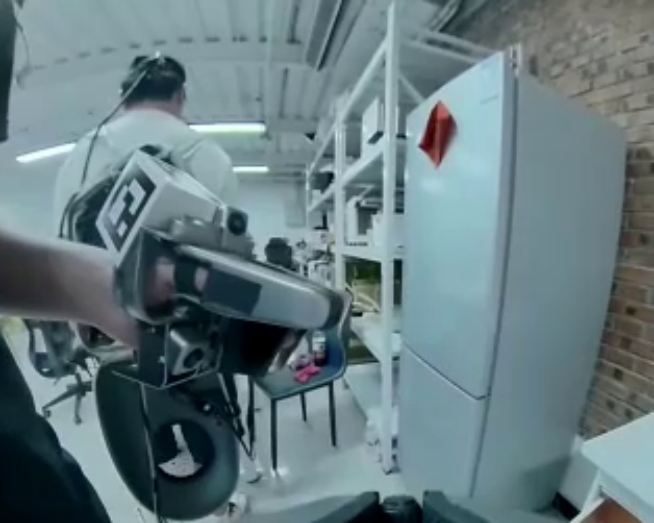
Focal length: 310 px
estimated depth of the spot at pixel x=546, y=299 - 2 ft.
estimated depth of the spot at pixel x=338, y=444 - 5 ft.
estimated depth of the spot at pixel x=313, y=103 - 13 ft.
